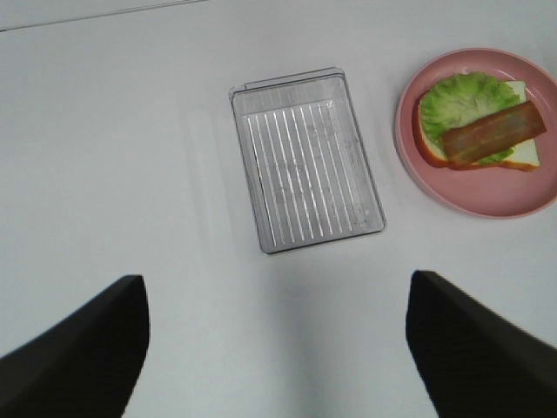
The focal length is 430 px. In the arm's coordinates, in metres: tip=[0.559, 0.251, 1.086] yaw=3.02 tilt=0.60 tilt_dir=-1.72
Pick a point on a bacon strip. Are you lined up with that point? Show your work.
Bacon strip: pixel (490, 135)
Going straight down, the gripper lands at: (262, 295)
Gap right in the picture ≈ 0.253 m
Gap up in the picture ≈ 0.181 m
Picture right, in the arm's axes = (cos(yaw), sin(yaw)) = (cos(3.02), sin(3.02)) = (-0.993, 0.121)
Picture up, in the arm's axes = (-sin(yaw), cos(yaw)) = (-0.121, -0.993)
Move = gap right × picture right + gap up × picture up = 0.253 × (-0.993, 0.121) + 0.181 × (-0.121, -0.993) = (-0.273, -0.149) m
Goal = tip + move = (0.559, 0.251) + (-0.273, -0.149) = (0.286, 0.102) m
Distance to move = √((-0.273)² + (-0.149)²) = 0.311 m
Lined up (within 0.02 m)? 0.311 ≥ 0.02, so no
